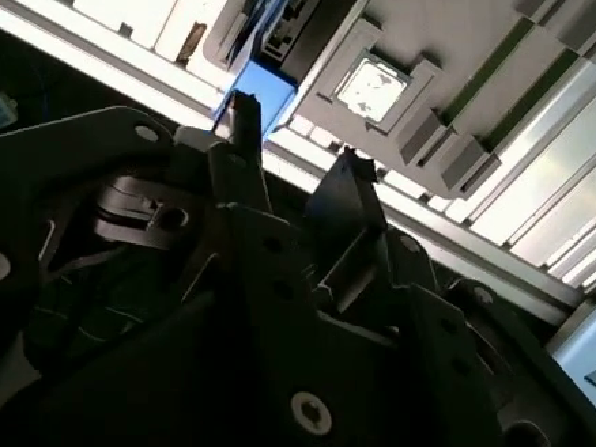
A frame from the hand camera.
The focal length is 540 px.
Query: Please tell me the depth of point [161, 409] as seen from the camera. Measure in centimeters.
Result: 6.6 cm
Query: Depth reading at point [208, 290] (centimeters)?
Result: 8.9 cm
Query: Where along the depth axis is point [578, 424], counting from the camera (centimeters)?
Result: 9.8 cm
